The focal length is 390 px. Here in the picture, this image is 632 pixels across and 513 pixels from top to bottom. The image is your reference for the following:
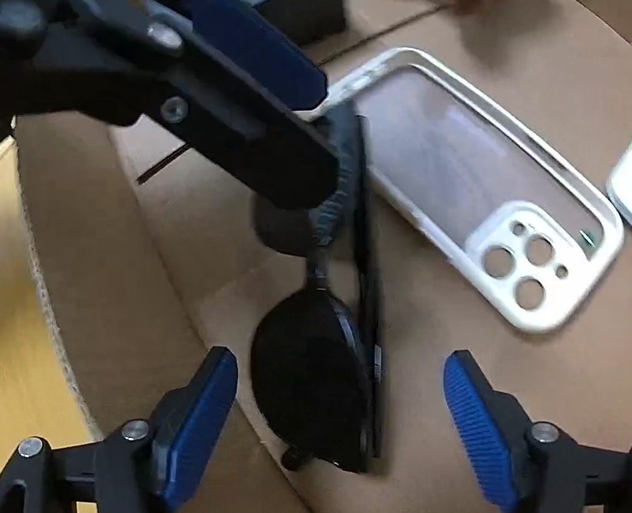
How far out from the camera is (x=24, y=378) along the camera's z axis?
0.590 feet

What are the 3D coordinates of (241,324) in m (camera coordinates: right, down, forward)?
(-0.032, 0.030, 0.163)

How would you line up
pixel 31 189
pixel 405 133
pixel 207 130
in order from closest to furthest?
pixel 207 130 < pixel 31 189 < pixel 405 133

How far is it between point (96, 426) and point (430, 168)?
166mm

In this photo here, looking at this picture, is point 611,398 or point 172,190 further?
point 172,190

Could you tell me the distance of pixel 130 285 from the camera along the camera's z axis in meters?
0.14

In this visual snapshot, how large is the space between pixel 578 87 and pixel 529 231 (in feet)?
0.35

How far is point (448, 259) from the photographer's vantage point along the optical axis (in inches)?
6.02

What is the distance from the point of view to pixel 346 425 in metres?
0.12

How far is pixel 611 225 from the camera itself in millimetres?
136

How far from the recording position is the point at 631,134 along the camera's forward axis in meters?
0.15

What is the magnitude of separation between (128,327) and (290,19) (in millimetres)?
171

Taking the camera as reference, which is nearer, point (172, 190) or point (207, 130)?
point (207, 130)

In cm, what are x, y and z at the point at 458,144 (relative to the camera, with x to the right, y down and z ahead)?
(6.8, -5.4, 17.0)

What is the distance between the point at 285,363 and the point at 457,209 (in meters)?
0.10

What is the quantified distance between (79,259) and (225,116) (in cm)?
10.0

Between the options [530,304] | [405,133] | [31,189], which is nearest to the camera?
[31,189]

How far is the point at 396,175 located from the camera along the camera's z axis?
17.1 centimetres

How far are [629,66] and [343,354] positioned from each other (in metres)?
0.26

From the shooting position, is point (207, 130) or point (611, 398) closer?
point (207, 130)

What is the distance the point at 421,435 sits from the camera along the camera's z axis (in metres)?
0.14

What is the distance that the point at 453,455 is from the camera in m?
0.13

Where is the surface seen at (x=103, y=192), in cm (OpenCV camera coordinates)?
(-10.6, -3.1, 16.8)
